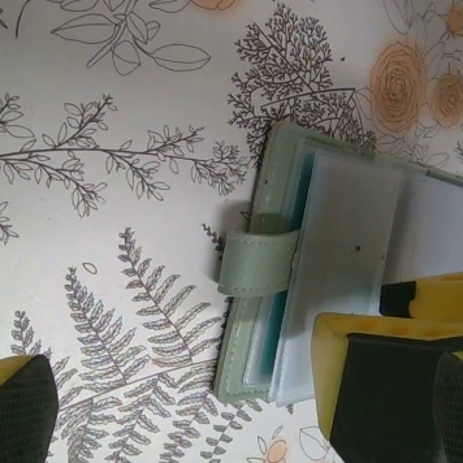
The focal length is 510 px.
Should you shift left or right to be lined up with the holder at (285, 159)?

Should be right.

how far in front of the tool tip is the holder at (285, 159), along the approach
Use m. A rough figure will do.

0.10m.

